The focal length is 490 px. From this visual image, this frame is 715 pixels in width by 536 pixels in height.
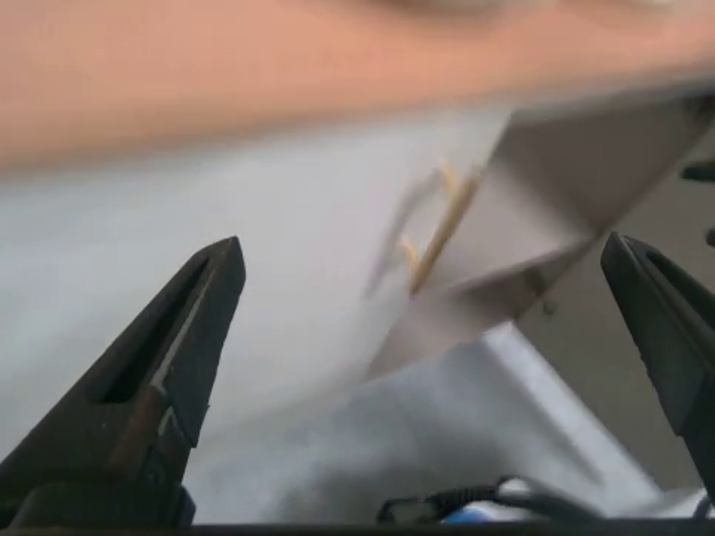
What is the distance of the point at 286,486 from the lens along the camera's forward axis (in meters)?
0.805

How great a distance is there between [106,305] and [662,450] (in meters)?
0.942

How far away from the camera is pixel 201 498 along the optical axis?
2.507 feet

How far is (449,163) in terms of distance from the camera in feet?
1.088

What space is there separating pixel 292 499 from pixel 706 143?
0.781 metres

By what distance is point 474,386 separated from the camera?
38.76 inches

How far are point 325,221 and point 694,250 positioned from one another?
0.539 metres

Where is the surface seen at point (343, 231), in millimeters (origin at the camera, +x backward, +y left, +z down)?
(-341, 9, -25)

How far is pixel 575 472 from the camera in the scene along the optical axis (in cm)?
95.9

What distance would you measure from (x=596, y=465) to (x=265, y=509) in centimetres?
67.6

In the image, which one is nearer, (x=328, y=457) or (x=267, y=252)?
(x=267, y=252)

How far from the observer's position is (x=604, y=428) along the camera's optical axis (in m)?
0.950

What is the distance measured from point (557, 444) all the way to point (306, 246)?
0.868 m

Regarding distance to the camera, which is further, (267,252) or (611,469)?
(611,469)

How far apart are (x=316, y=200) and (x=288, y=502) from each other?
2.164ft

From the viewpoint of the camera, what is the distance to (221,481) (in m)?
0.781

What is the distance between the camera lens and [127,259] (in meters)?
0.261

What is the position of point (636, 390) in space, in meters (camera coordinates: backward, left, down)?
(-0.846, -0.506, 0.223)

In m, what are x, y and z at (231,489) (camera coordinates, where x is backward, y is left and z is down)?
(-0.780, 0.198, 0.350)

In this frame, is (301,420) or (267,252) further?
(301,420)

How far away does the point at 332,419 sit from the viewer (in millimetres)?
877
